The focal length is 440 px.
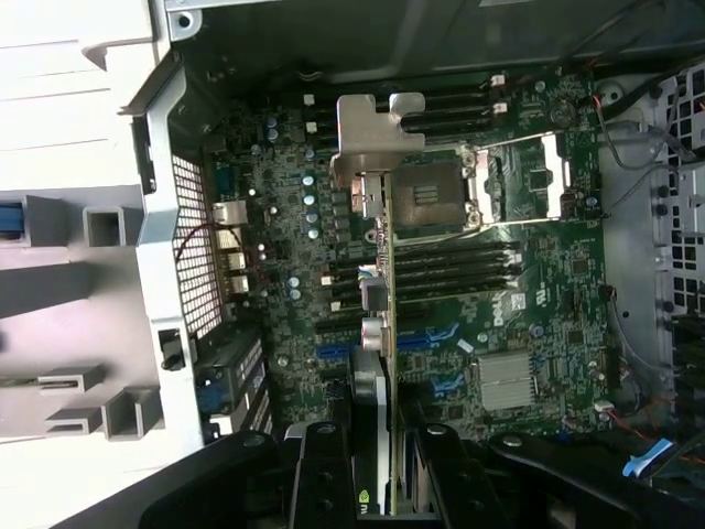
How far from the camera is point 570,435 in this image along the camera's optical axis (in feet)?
1.192

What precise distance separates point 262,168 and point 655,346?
36.7 cm

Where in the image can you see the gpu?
[386,320]

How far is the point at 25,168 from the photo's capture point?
0.351 meters

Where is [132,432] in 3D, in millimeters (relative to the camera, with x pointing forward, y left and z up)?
(333, 169, -126)

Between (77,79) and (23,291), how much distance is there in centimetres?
18.0

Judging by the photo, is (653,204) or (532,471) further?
(653,204)

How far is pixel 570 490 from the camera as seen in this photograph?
0.084 m

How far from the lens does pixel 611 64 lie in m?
0.344

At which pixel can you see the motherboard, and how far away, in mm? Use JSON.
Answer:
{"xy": [518, 298], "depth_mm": 353}

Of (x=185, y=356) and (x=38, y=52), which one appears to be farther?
(x=38, y=52)

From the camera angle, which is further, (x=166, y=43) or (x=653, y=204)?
(x=653, y=204)

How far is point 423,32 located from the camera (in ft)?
0.869

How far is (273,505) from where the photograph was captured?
0.320 ft

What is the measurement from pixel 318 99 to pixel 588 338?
0.958 ft

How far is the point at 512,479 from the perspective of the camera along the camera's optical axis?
95 mm

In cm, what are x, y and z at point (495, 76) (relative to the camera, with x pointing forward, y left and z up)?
(32.2, -10.7, 14.4)

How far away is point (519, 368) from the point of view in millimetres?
353

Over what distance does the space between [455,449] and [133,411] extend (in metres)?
0.331
